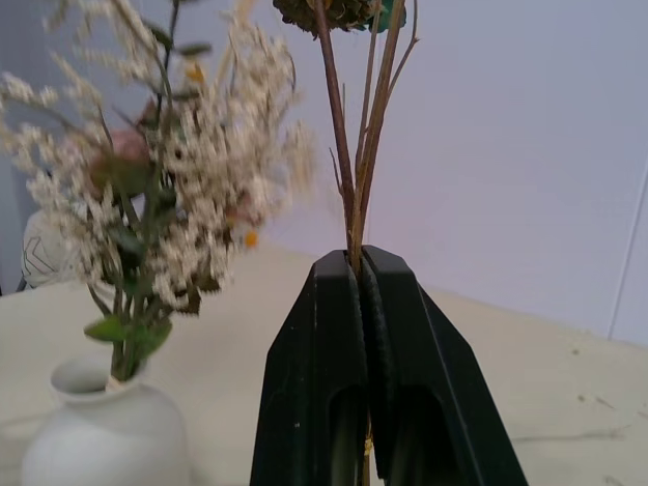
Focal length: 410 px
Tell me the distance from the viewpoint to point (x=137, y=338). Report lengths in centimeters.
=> 20.5
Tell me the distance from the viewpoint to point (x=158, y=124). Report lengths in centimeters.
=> 17.4
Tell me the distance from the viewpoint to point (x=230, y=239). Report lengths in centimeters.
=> 19.1
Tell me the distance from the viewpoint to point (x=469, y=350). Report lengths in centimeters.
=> 6.6
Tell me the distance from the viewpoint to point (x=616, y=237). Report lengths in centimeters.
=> 52.9
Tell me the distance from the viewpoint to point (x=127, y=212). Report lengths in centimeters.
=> 17.6
